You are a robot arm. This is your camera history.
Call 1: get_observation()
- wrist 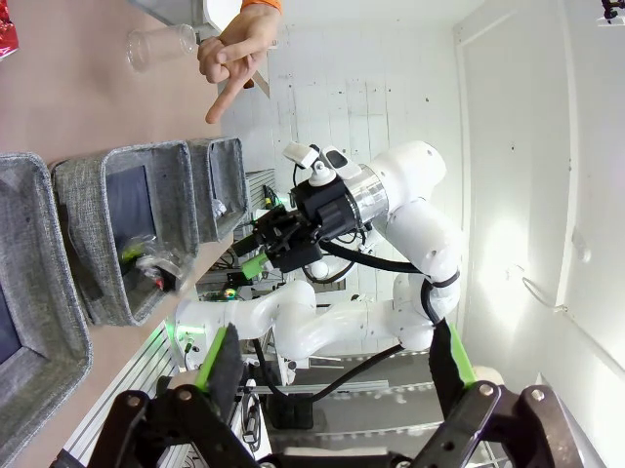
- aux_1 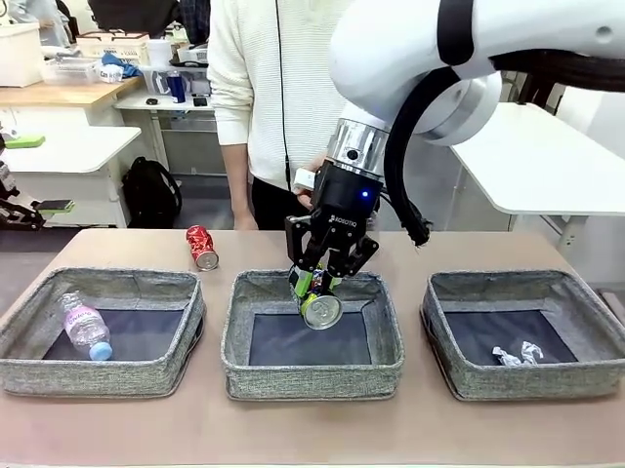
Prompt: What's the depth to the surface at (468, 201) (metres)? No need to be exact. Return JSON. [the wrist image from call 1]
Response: {"result_m": 3.5}

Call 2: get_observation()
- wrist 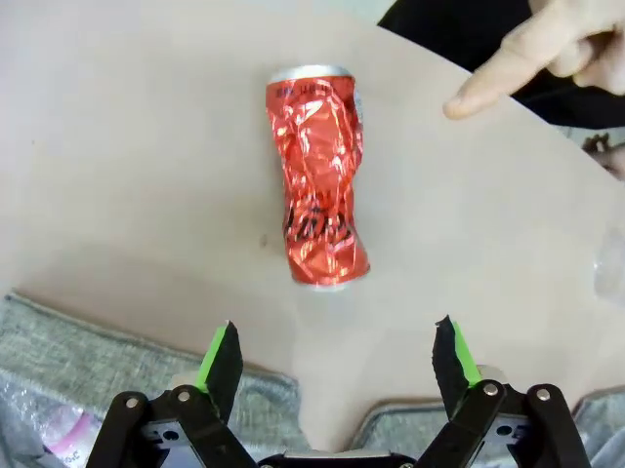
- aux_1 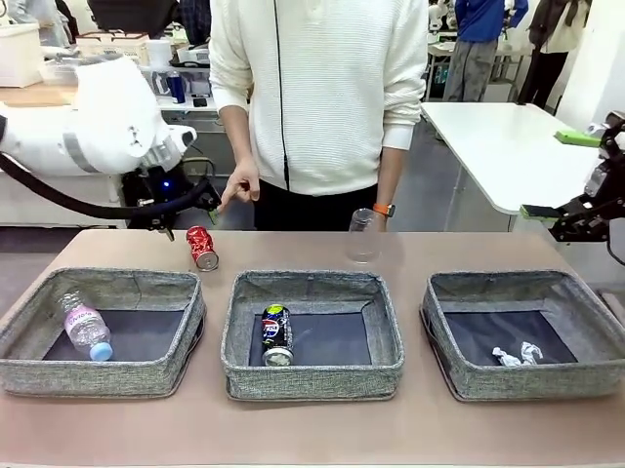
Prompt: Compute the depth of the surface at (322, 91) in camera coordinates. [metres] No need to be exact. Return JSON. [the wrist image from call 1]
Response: {"result_m": 3.3}

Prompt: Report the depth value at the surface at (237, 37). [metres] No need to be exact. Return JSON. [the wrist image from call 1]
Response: {"result_m": 0.4}

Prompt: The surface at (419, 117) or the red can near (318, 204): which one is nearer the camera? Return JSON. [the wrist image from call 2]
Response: {"result": "red can near (318, 204)"}

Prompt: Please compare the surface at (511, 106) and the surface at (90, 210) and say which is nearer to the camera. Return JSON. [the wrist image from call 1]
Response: {"result": "surface at (90, 210)"}

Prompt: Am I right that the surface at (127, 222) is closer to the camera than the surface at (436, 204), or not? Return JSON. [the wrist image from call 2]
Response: {"result": true}

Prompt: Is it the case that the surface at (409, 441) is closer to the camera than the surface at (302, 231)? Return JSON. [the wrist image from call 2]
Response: {"result": false}

